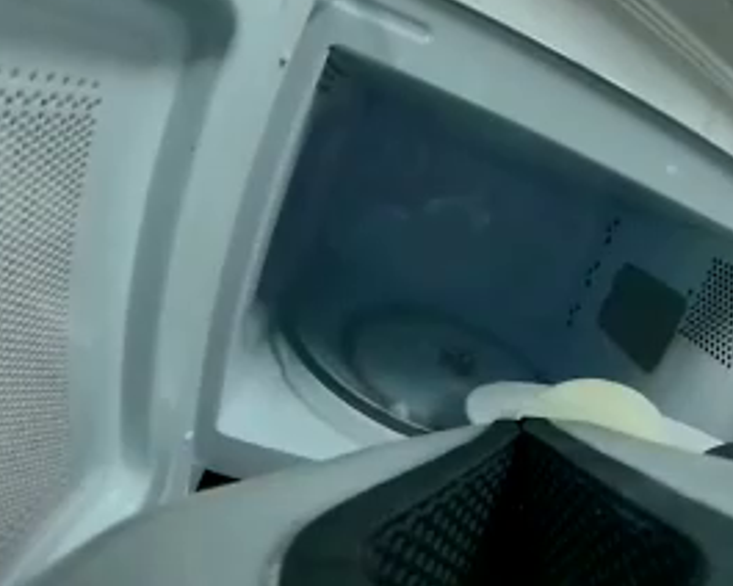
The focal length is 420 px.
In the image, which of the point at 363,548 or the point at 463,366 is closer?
the point at 363,548

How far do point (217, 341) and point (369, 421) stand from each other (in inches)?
3.88

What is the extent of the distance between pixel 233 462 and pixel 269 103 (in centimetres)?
16.7

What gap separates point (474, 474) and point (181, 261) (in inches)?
3.93

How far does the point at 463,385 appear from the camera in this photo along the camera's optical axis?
0.30 metres

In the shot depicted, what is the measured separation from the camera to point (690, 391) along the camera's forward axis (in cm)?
23.7

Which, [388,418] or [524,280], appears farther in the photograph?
[524,280]

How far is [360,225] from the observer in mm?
438

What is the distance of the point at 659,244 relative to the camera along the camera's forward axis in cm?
30.1

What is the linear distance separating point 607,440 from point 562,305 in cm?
39.8

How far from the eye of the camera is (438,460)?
94mm

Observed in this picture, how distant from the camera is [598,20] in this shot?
2.64m

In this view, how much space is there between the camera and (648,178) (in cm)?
14.9

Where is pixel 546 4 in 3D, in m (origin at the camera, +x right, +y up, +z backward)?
(1.294, 2.338, -2.642)

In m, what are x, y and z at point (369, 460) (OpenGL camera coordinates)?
(-0.001, -0.037, -0.096)

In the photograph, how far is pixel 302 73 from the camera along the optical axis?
0.15m

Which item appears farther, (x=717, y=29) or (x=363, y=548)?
(x=717, y=29)
